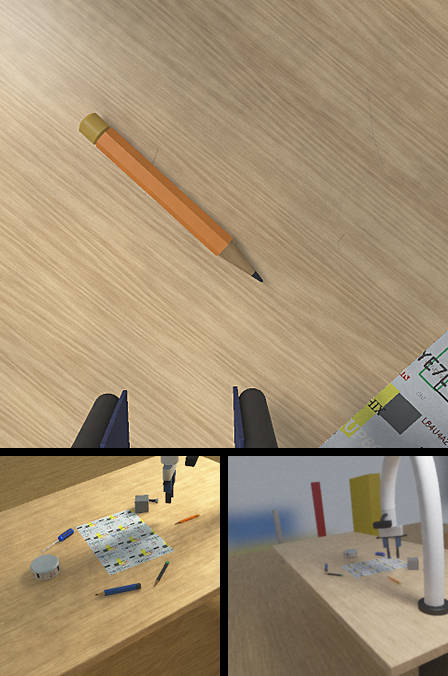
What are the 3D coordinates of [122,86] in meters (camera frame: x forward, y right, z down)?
(0.211, -0.042, -0.056)

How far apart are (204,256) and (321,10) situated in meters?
0.109

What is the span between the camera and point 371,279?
0.709 ft

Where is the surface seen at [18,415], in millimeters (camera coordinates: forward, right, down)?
(229, -91, 85)

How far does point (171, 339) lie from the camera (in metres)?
0.223

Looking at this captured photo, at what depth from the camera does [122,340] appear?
0.223 m

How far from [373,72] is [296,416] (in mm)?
147

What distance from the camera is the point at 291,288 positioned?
218 millimetres

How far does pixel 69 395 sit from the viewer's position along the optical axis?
8.95 inches

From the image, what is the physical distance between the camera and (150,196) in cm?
21.6

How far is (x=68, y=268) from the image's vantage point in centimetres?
22.0

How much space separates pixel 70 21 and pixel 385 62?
12.7 centimetres

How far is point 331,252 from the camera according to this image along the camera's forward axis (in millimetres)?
216

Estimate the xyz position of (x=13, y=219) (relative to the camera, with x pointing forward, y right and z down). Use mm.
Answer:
(219, -89, -2)

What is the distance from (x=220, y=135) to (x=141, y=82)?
0.038 meters

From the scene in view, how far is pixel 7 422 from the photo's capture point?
0.230 metres
